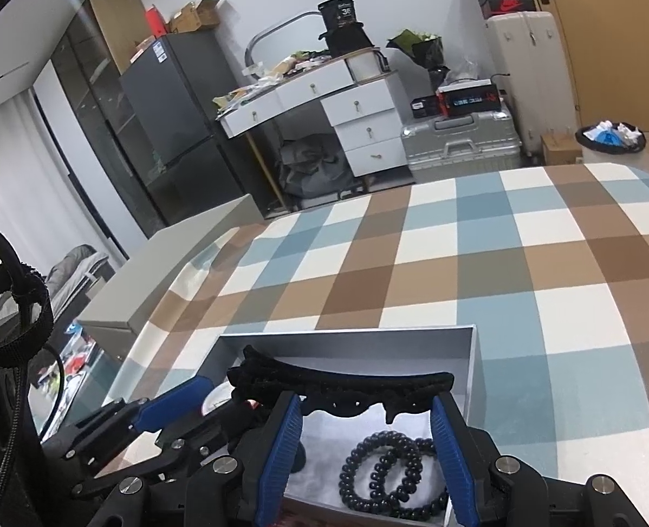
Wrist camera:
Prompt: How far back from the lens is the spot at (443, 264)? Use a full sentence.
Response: The spot at (443, 264) appears at a camera distance of 295mm.

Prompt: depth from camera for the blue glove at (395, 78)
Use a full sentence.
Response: I'd need a view that shows the blue glove, and this one doesn't.

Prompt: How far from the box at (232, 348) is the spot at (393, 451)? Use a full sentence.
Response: Going straight from the spot at (393, 451) to the box at (232, 348) covers 139mm.

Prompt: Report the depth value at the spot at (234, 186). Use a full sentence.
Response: From where the picture was taken, the spot at (234, 186) is about 1984mm away.

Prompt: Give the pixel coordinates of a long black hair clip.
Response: (348, 382)

